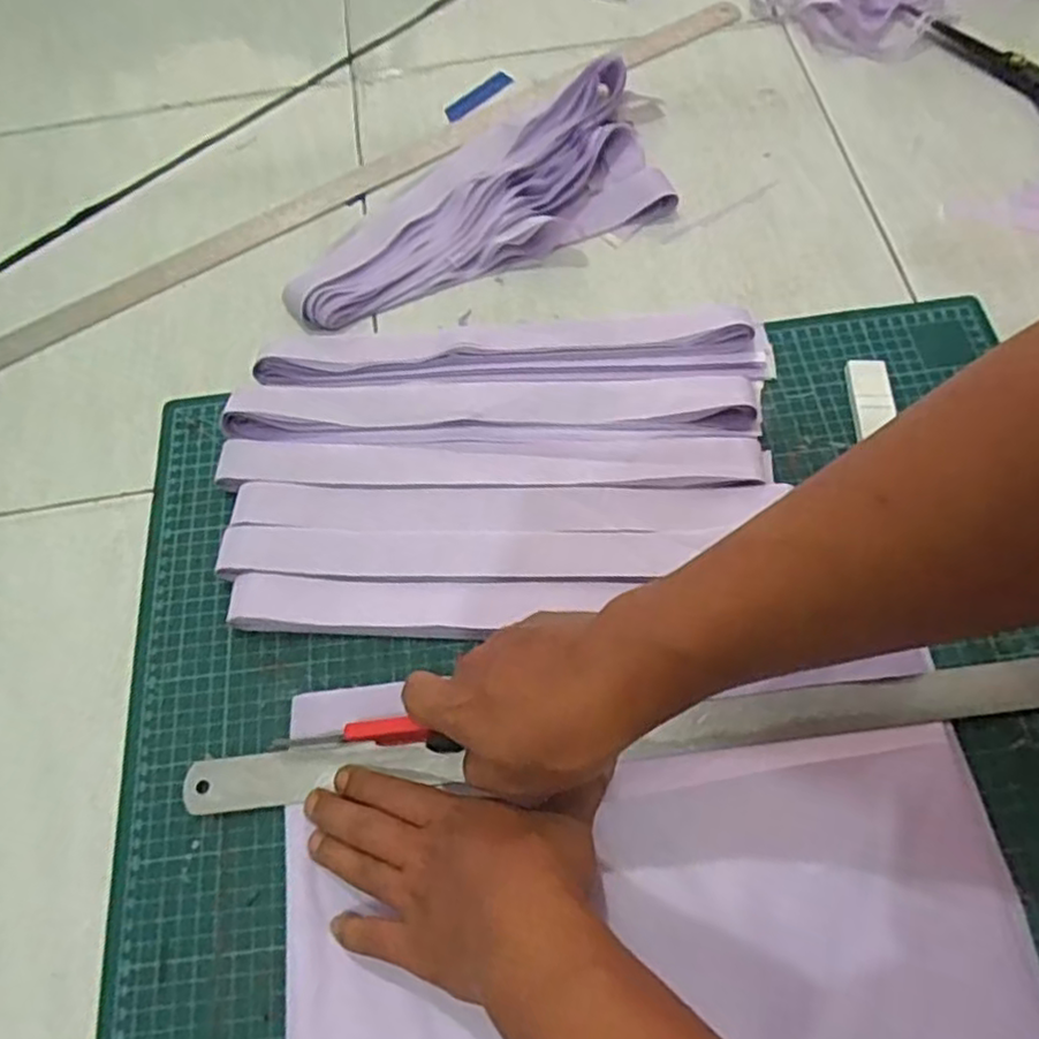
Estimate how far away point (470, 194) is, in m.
0.566
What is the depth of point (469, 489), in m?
0.475
